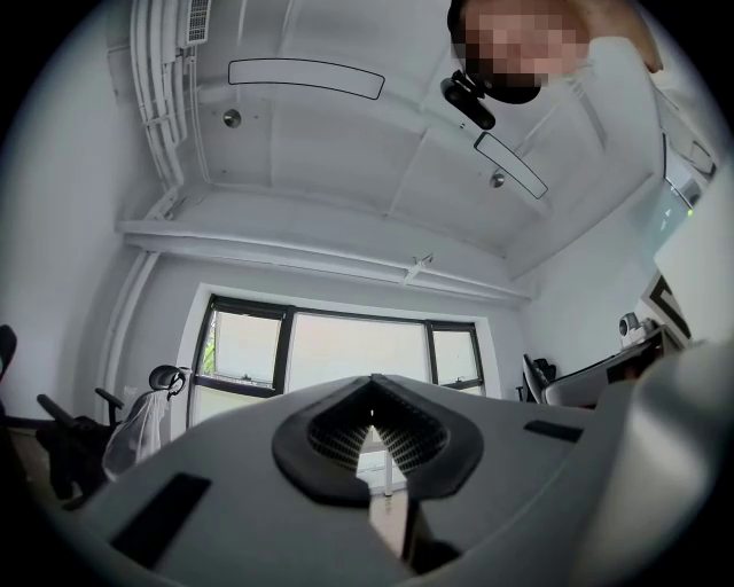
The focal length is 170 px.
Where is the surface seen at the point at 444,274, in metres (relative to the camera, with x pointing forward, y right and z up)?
(1.576, 0.724, 0.164)

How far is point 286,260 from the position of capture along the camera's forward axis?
135.2 centimetres

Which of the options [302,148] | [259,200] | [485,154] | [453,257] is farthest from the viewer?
[453,257]

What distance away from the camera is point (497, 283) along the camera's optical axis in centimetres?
184.8

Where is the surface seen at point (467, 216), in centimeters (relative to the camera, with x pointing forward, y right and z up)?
(238.1, 154.7, 119.0)

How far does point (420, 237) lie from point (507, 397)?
2511 millimetres

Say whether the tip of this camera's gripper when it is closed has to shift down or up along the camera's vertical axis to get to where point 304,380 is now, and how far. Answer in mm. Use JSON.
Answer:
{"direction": "down", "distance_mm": 815}

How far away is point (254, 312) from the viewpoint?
160.5cm

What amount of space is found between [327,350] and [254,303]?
92.7 cm

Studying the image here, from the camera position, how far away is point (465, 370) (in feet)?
6.852

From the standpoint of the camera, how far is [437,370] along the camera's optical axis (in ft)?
6.450

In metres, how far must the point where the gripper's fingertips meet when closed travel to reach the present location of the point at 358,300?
1.613

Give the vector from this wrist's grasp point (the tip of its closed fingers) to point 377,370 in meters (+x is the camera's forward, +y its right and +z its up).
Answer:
(1.690, 0.093, -0.818)

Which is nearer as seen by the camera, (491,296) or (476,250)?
(491,296)

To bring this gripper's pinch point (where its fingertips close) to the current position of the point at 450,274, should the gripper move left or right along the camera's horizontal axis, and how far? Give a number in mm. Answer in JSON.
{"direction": "right", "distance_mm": 782}

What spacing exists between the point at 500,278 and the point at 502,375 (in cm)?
163.7

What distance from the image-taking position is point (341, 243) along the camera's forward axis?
4.316ft

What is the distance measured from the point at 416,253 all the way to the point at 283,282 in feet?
5.158

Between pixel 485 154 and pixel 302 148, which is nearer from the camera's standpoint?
pixel 485 154

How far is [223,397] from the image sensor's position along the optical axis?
3.933ft

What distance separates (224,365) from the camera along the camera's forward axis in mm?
1452

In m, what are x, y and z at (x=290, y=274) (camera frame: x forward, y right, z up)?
(1.614, -0.767, 0.169)

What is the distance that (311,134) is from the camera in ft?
4.763

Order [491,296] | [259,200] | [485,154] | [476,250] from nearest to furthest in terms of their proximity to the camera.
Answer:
[485,154] < [259,200] < [491,296] < [476,250]

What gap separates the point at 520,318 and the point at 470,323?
1.168 metres

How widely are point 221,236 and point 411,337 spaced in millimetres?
2195
